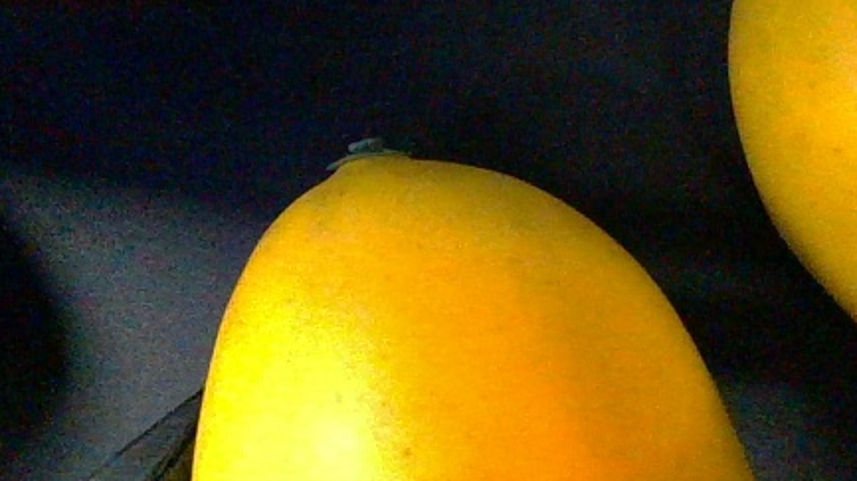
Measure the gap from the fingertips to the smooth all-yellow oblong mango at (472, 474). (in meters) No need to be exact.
0.03 m from the fingertips.
